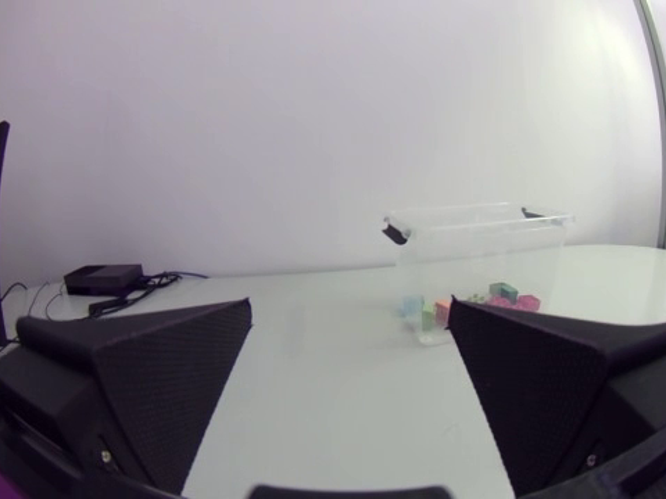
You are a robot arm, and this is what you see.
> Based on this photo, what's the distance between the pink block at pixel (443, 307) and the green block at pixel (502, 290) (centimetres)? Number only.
10
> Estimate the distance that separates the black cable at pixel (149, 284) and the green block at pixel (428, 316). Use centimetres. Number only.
70
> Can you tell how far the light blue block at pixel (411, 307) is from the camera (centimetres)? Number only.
46
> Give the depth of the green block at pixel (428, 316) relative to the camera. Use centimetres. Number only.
41
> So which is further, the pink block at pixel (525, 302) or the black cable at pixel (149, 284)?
black cable
